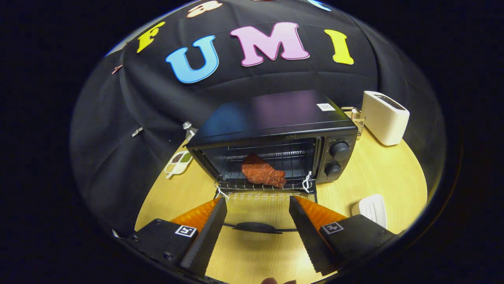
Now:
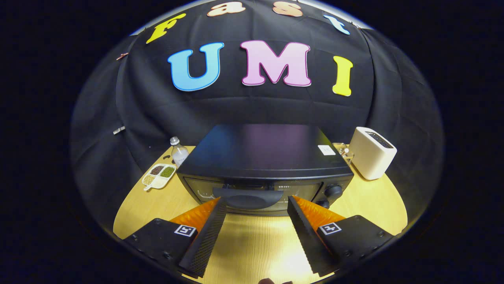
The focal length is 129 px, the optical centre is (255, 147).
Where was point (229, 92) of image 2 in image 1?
[232, 75]
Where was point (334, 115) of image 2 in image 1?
[342, 85]
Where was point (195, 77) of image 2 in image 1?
[197, 69]
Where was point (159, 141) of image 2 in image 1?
[177, 133]
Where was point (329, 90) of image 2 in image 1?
[330, 59]
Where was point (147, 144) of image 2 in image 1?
[166, 138]
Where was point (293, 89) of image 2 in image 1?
[294, 63]
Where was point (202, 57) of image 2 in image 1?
[198, 51]
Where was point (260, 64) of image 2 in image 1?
[254, 45]
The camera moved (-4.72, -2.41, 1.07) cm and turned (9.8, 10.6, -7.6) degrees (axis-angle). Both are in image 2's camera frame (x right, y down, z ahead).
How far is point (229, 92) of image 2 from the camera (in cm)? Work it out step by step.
In image 1: (232, 75)
Lens distortion: too large to triangulate
Depth by eye: about 61.7 cm
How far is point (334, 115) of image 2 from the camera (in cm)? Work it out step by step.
In image 1: (342, 85)
Lens distortion: too large to triangulate
Depth by eye: about 67.4 cm
